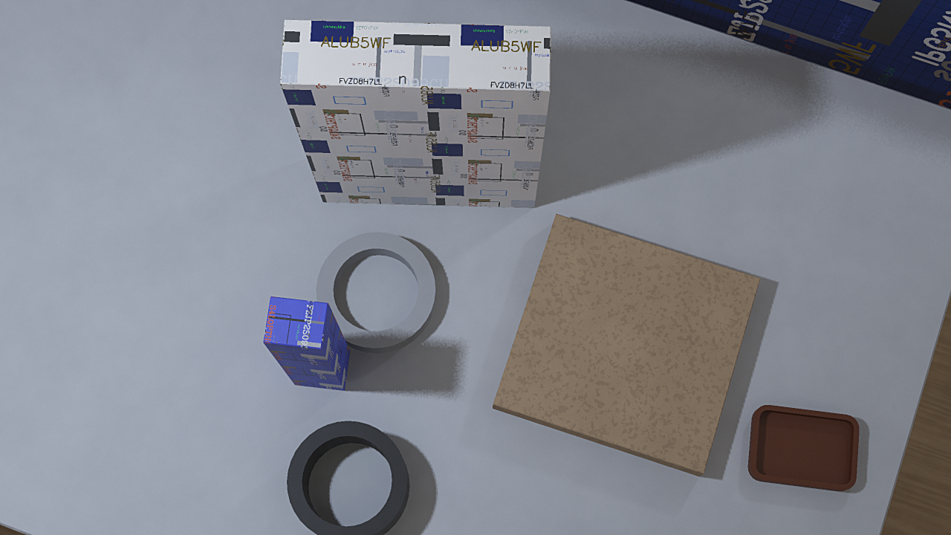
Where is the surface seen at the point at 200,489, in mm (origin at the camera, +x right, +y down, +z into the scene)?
(-242, 195, 1235)

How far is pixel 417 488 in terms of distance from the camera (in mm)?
1235

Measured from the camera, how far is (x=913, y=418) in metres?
1.250

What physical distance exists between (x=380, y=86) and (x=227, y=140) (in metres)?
0.341

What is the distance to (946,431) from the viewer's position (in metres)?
1.962

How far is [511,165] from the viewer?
118.1cm

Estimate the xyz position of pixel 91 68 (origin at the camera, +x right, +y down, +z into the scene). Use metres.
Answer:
(-0.365, -0.188, 1.333)

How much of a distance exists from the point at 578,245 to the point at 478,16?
0.252 meters

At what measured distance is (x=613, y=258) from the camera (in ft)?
4.133

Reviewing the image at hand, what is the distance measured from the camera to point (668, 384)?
1.231 metres

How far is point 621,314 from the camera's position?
1.247 m

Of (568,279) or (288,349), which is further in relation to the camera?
(568,279)

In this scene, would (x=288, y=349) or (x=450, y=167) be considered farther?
(x=450, y=167)

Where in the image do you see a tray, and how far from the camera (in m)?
(803,448), 1.240 m

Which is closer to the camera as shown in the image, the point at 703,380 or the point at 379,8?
the point at 703,380

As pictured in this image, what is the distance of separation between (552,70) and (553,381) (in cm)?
30.3

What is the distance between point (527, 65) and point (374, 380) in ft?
1.207

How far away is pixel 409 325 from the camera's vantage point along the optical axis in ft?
4.091
